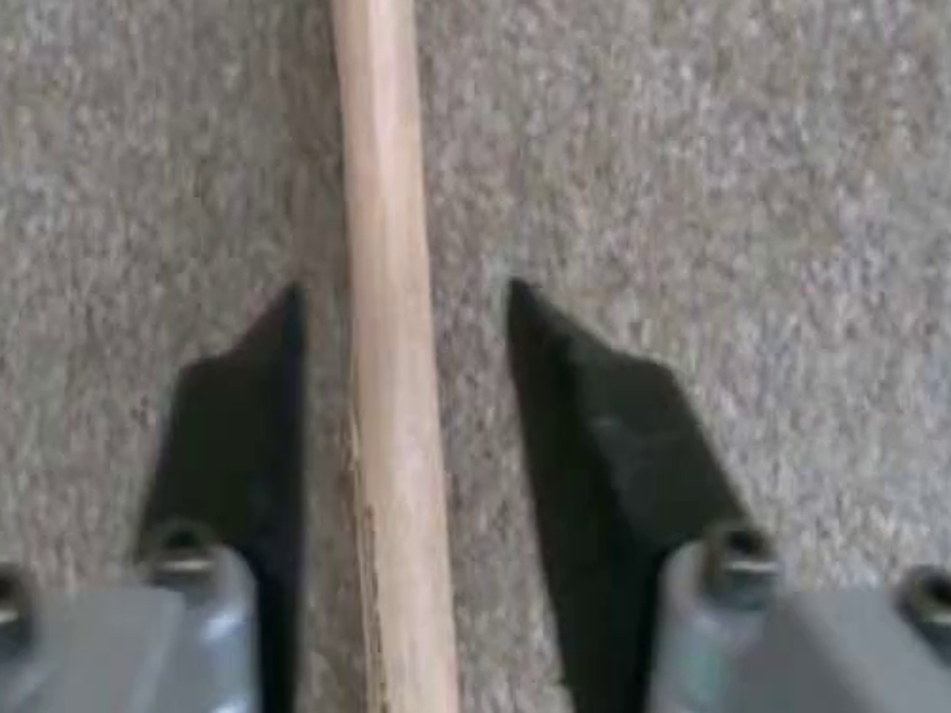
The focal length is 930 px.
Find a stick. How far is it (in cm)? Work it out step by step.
Pixel: (386, 344)
Opposite edges: (350, 323), (432, 319)
Apparent size = √((432 − 350)² + (323 − 319)²) = 82 px
Actual size ≈ 1.3 cm
Distance = focal length × actual size / apparent size = 930 × 1.3 / 82 = 14.7 cm
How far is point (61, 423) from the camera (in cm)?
15.5
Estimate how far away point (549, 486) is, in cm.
10.9
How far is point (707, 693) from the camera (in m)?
0.08
